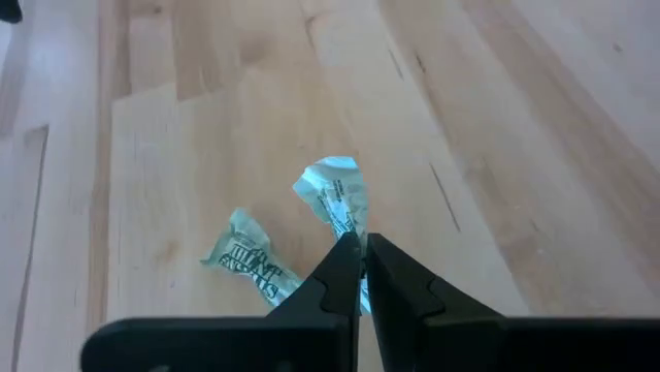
Is the camera more than 12cm away from point (254, 90)?
[1] Yes
[2] No
[1]
Is the camera more than 9cm away from point (52, 140)?
[1] Yes
[2] No
[1]
Is the camera more than 30cm away from point (523, 162)?
[1] Yes
[2] No
[2]
Is the camera more than 30cm away from point (171, 240)?
[1] Yes
[2] No
[2]
Is the camera more than 6cm away from point (440, 219)?
[1] Yes
[2] No
[1]
Is the camera more than 30cm away from point (424, 134)?
[1] No
[2] Yes
[1]
Compute the norm of the vector from point (171, 240) to point (523, 162).
[1] 76.8cm
[2] 36.2cm
[3] 17.1cm
[4] 8.0cm
[3]
Does point (357, 64) fall at a range of less than 30cm from the camera?
[1] No
[2] Yes
[2]
